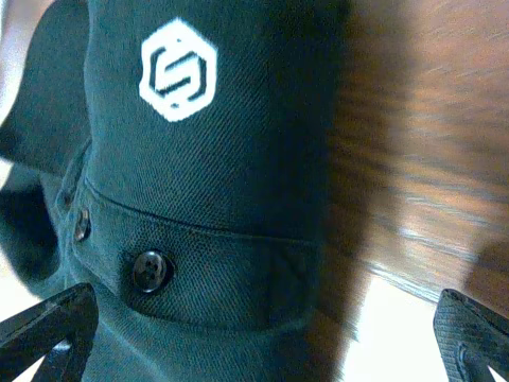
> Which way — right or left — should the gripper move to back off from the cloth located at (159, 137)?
Right.
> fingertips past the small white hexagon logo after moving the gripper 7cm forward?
Yes.
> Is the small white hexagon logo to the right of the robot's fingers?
No.
